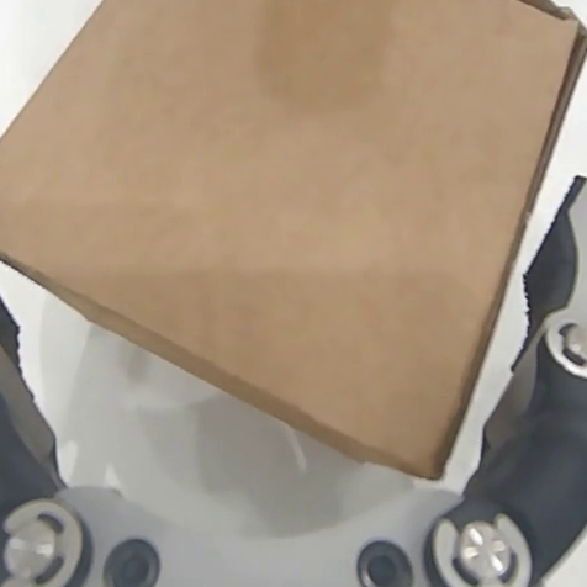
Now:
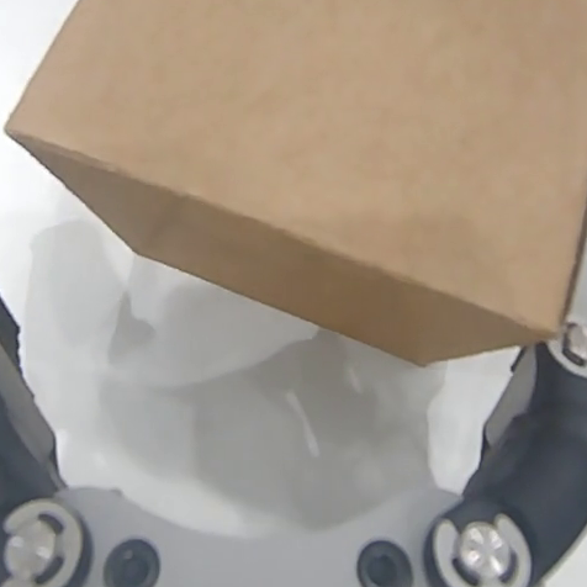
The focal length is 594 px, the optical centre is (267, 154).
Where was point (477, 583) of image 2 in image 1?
on the gripper
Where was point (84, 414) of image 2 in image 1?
hidden
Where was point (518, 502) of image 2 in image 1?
on the gripper
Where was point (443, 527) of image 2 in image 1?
on the gripper
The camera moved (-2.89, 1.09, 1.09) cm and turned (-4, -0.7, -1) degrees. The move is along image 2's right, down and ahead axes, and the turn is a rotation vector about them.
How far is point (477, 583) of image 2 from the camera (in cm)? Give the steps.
Same point in image 1: it moves with the camera, so can't triangulate
Estimated depth ~ 5.7 cm
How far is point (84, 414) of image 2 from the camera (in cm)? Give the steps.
Same point in image 1: hidden, so can't triangulate
Estimated depth ~ 14.4 cm
